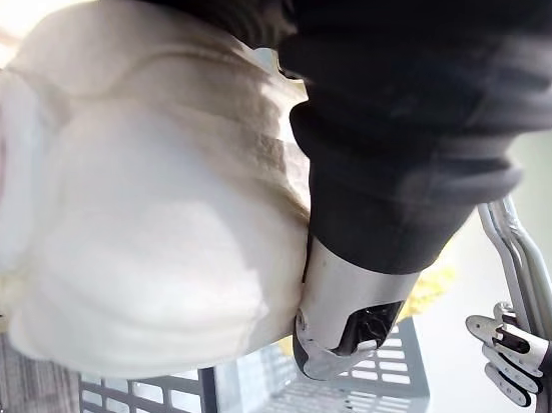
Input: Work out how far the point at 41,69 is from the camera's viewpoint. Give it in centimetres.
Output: Its depth is about 7.4 cm.
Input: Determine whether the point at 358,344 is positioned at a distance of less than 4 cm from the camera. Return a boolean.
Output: False
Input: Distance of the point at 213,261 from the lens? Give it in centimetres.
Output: 7.5 cm, roughly.
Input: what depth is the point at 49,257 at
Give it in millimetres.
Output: Depth: 68 mm.
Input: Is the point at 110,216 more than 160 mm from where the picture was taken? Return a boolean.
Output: False
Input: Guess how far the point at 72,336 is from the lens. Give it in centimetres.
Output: It's 7.0 cm away.
